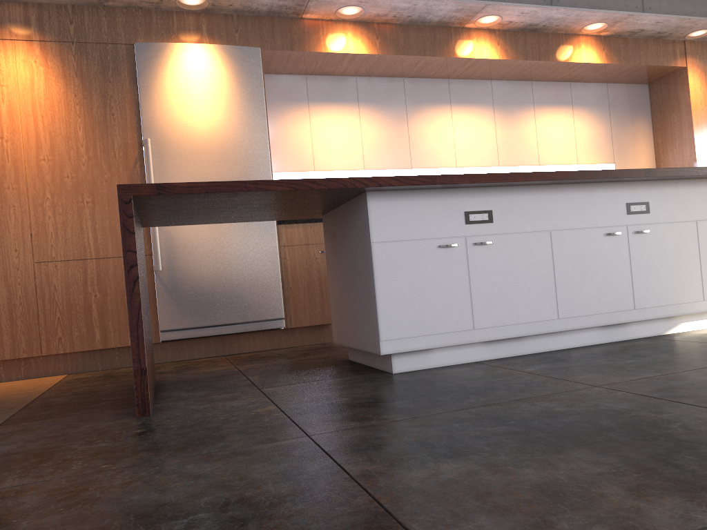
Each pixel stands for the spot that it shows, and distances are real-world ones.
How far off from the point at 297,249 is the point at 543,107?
10.6 ft

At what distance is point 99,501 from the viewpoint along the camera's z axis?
4.79ft

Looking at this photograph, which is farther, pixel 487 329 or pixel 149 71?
pixel 149 71

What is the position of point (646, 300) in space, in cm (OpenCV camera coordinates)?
(154, 13, 352)

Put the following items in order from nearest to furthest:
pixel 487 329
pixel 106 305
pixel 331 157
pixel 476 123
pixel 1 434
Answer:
1. pixel 1 434
2. pixel 487 329
3. pixel 106 305
4. pixel 331 157
5. pixel 476 123

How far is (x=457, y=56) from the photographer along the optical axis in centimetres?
556

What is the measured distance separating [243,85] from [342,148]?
118 centimetres

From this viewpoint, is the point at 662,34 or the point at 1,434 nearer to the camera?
the point at 1,434

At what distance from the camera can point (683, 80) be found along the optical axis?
6499 mm

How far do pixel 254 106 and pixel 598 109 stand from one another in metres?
3.90

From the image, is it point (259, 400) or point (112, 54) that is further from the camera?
point (112, 54)

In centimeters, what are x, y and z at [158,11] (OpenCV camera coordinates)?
(-171, -206, 472)

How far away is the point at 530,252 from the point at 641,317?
0.82 m

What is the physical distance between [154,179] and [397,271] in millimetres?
2504

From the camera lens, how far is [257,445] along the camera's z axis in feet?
6.11

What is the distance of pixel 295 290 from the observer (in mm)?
4991

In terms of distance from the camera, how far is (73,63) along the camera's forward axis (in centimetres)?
451

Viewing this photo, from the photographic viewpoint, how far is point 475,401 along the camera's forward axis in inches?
86.8

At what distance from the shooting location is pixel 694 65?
647 centimetres

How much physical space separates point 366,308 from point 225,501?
182 centimetres

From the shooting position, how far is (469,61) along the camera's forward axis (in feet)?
18.6

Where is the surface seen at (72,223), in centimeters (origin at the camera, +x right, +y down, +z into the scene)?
(-224, -40, 447)

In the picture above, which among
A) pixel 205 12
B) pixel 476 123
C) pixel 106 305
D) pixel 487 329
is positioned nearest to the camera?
pixel 487 329
